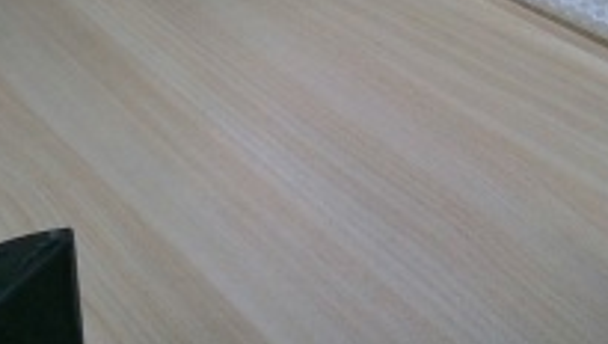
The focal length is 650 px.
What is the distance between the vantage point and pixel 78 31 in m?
0.205

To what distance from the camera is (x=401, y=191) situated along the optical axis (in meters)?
0.159

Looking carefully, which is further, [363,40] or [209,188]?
[363,40]

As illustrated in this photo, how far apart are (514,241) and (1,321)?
114 millimetres

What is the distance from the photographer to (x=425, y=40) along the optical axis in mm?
192

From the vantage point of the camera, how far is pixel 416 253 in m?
0.148

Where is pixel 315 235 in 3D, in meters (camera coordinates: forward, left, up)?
(0.153, -0.003, -0.015)

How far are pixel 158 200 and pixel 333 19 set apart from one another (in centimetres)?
8.0

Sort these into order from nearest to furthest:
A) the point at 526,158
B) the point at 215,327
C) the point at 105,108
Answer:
the point at 215,327, the point at 526,158, the point at 105,108

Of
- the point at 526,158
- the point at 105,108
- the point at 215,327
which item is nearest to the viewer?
the point at 215,327

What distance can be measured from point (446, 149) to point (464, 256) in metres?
0.032

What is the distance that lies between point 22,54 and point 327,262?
0.119 m

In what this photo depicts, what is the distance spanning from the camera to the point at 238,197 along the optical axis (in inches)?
6.37

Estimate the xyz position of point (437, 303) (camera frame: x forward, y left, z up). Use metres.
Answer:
(0.140, -0.030, -0.029)

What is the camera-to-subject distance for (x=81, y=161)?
0.172 meters

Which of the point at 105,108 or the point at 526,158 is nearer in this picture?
the point at 526,158

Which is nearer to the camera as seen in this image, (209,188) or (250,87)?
(209,188)

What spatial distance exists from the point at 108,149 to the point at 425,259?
0.088 m

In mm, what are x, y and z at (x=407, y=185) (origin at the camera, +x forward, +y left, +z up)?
(160, -26, -3)

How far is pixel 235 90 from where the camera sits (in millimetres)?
185

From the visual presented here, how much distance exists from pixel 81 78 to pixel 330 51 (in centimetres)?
7.3

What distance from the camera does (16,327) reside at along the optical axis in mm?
71

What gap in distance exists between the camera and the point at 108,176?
0.169 metres
